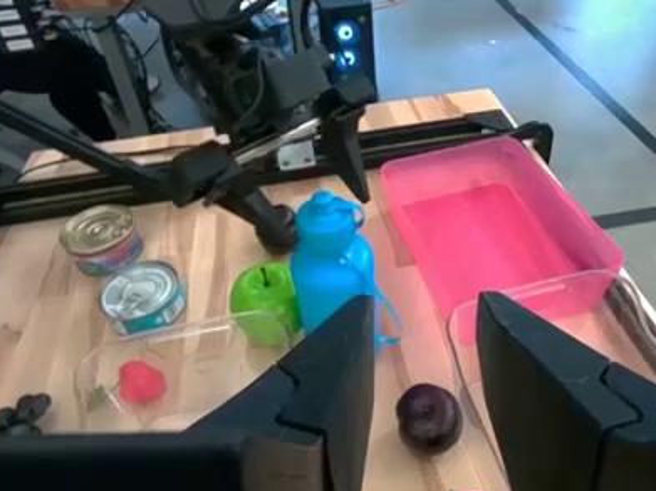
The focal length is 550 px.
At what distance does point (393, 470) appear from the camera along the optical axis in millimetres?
463

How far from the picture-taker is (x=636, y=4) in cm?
341.2

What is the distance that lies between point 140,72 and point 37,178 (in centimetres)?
110.3

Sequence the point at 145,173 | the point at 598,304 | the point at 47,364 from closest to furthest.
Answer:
the point at 598,304 < the point at 47,364 < the point at 145,173

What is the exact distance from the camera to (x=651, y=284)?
1.655 meters

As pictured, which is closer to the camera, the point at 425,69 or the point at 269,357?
the point at 269,357

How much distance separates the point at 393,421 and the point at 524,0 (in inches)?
151.56

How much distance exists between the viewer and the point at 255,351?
57.3 centimetres

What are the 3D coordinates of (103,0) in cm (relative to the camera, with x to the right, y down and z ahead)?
(-62.6, -68.8, 157.7)

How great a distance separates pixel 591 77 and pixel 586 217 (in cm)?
254.6

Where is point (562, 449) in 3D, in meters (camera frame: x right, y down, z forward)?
(0.030, 0.026, 0.067)

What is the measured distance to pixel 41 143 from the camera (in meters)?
0.704

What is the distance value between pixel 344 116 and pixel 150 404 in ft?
1.074

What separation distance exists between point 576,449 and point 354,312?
0.042 meters

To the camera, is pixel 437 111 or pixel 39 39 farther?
pixel 39 39

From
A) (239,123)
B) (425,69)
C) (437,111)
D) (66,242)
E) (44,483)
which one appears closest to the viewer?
(44,483)

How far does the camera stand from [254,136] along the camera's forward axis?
439 millimetres

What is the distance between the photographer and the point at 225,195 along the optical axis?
445 millimetres

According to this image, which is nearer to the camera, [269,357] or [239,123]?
[239,123]

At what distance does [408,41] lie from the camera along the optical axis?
10.786 ft

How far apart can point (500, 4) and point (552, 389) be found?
4071 millimetres

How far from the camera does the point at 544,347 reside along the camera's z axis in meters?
0.077

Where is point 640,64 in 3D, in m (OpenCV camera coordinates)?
(1.689, -0.982, 2.762)
